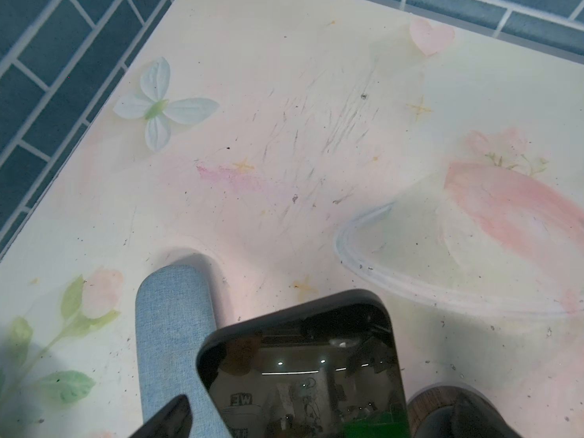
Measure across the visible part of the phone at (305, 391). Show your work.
Physical size: about 7.0 cm
Edges: (216, 408), (401, 374)
Size in the image = sqrt((401 - 216)^2 + (408 - 374)^2) = 188 px
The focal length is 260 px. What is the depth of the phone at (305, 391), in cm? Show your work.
Distance from the camera = focal length * physical size / size in the image = 260 * 7.0 / 188 = 9.7 cm
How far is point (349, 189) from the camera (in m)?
0.271
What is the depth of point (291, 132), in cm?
29.0
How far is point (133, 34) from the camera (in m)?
0.373
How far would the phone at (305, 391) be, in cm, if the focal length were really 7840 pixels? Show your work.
Distance from the camera = focal length * physical size / size in the image = 7840 * 7.0 / 188 = 291.9 cm
